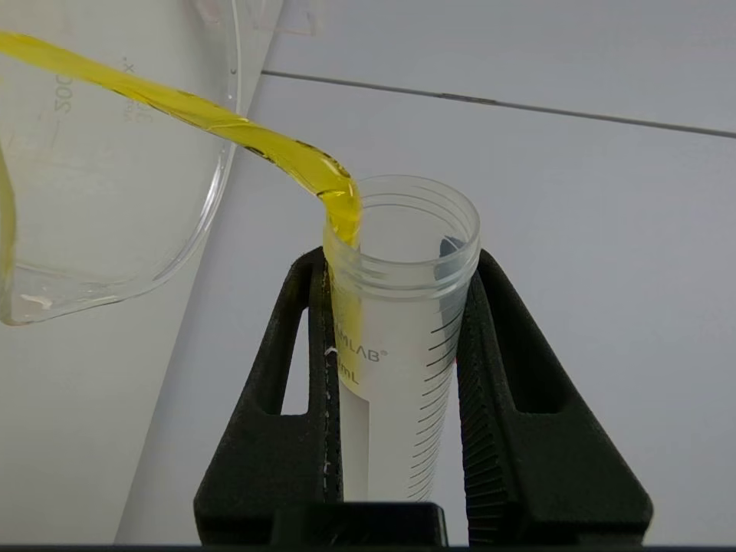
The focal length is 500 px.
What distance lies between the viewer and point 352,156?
0.400 meters

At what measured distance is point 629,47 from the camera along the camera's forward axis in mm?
408

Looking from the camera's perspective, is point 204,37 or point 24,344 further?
point 204,37

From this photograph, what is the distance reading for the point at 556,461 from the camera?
97 mm

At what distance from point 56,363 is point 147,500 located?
6.00 inches

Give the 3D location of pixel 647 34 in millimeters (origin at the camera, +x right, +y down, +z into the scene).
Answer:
(225, -194, 409)

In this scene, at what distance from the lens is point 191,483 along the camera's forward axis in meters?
0.335

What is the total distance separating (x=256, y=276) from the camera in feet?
1.230

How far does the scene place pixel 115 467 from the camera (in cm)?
29.5

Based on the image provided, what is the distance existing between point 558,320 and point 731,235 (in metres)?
0.138

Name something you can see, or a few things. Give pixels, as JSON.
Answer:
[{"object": "thin yellow stream", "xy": [179, 103]}]

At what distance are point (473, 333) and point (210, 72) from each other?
0.926 ft

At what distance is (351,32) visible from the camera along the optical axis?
43.1 centimetres

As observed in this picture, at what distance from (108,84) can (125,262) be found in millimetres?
95

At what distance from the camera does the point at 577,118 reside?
396mm

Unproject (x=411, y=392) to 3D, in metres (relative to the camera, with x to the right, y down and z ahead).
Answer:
(0.014, 0.037, 0.161)

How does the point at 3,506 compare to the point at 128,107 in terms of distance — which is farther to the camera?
the point at 128,107

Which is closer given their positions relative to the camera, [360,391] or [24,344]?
[360,391]
